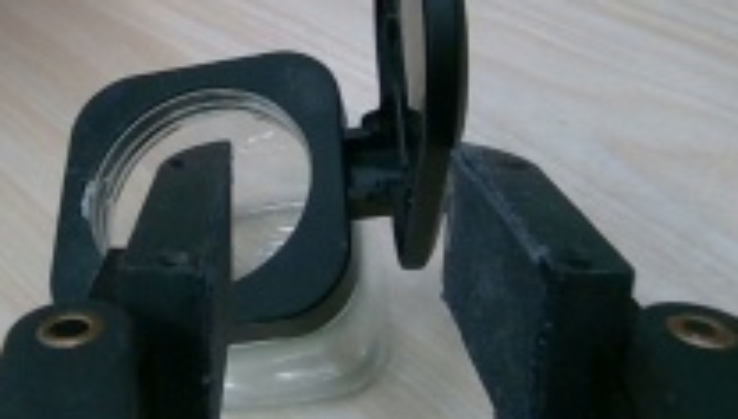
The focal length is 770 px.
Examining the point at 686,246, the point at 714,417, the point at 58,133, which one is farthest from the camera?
the point at 58,133

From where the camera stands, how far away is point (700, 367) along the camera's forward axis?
6.9cm

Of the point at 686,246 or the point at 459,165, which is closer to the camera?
the point at 459,165

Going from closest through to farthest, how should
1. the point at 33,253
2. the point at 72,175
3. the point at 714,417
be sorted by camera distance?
the point at 714,417 < the point at 72,175 < the point at 33,253

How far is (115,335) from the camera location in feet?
0.224

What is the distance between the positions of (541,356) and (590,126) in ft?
0.683

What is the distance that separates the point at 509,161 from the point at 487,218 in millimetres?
13

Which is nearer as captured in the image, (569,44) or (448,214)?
(448,214)

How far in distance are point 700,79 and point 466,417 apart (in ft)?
0.462

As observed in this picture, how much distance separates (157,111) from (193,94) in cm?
1.1

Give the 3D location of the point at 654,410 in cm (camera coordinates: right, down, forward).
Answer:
(2.3, 1.7, 6.9)

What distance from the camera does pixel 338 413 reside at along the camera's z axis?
0.793ft

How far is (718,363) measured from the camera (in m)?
0.070

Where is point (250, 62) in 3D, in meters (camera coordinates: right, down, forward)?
(-0.032, -0.039, 0.200)

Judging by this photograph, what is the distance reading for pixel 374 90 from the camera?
29.2cm

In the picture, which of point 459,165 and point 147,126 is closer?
point 459,165

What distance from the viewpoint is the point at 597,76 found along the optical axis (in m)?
0.281

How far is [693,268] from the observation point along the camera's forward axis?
0.248 metres

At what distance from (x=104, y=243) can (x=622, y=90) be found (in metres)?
0.185

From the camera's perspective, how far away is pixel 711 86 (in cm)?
27.4

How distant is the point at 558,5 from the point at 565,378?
9.57 inches

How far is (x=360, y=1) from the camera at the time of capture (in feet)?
1.019

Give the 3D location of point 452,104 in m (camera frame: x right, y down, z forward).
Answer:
(0.009, -0.012, 0.091)
